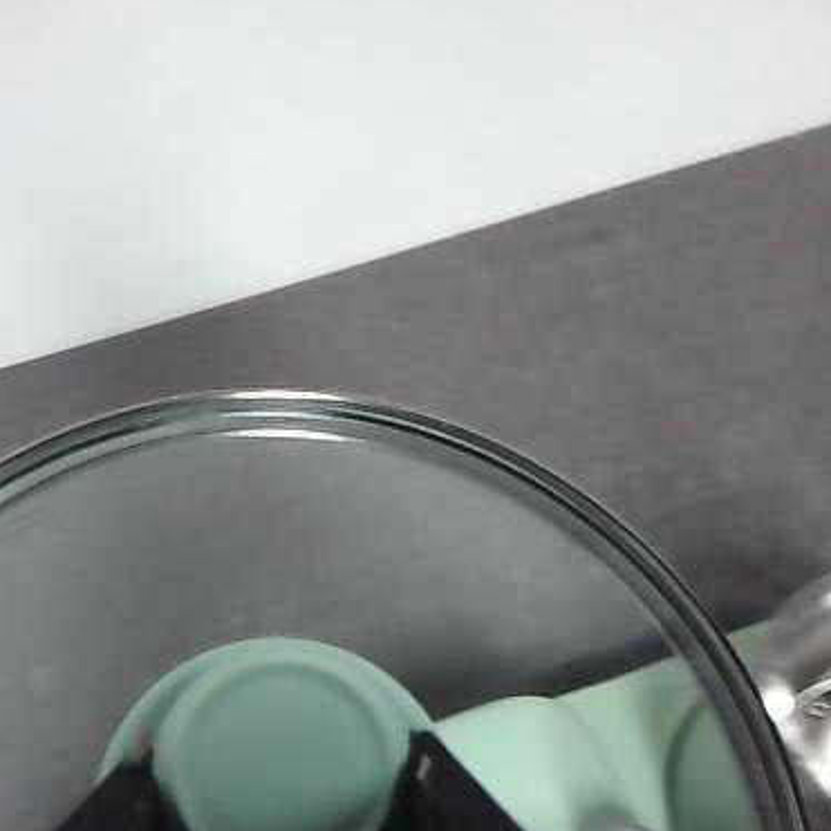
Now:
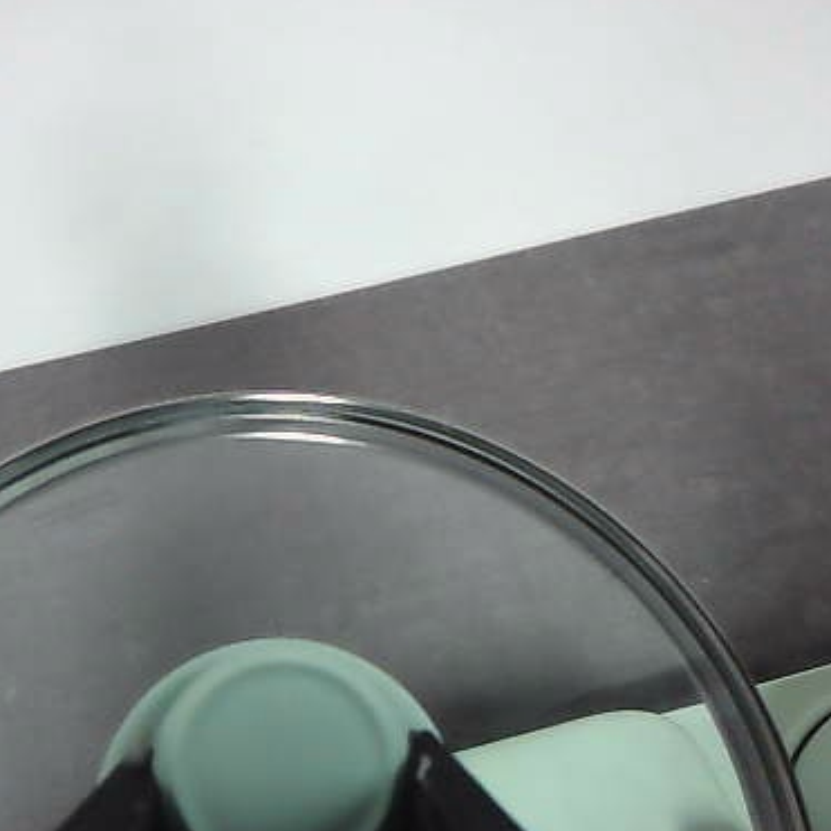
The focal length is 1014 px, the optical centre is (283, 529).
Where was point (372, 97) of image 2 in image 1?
[241, 105]
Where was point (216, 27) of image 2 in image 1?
[72, 43]
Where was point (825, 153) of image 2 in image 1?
[697, 138]
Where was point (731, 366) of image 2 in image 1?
[617, 351]
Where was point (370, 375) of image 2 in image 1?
[265, 381]
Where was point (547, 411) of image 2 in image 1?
[441, 406]
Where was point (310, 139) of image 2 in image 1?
[182, 150]
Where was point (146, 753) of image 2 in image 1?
on the gripper
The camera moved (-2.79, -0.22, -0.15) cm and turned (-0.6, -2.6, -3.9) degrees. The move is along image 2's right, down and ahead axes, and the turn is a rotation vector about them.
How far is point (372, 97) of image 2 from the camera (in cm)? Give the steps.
Match in image 1: (241, 105)
Lens distortion: small
Corrected for the turn = (241, 105) rotated by (0.6, 2.6, 3.9) degrees = (316, 92)
Disparity in x = 316 - 372 = -56 px
Pixels from centre = 316 - 283 = 33 px
Depth = (focal length * move right - pixels from centre * move ahead) / disparity = (1014 * (-2.79) - 33 * (-0.15)) / (-56) = (-2829.06 - (-4.95)) / (-56) = -2824.11 / (-56) = 50.4 cm
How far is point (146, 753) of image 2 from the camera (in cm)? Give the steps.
Match in image 1: it moves with the camera, so can't triangulate
Depth by eye: about 11.5 cm
